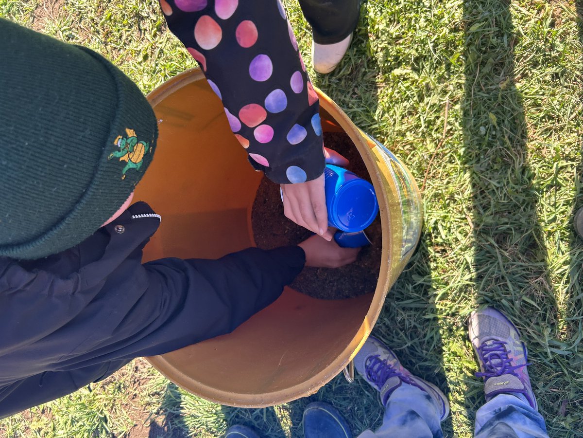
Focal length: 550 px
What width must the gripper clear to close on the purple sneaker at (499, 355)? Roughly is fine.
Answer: 10 cm
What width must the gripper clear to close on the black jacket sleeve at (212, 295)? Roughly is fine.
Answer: 12 cm
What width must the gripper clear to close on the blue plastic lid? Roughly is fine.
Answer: 8 cm
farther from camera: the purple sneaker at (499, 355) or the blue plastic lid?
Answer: the purple sneaker
